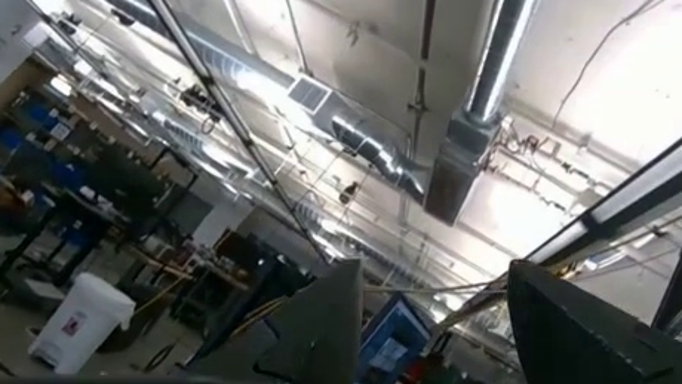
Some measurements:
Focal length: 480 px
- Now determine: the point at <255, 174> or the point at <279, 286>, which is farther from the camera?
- The point at <255, 174>.
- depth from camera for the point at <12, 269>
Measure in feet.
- 15.6 ft.
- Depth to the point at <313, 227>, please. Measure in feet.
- 18.0 ft.
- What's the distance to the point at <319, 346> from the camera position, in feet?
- 0.2 ft.
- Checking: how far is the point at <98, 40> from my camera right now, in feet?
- 17.8 ft.
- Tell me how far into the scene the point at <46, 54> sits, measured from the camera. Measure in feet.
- 17.9 ft.
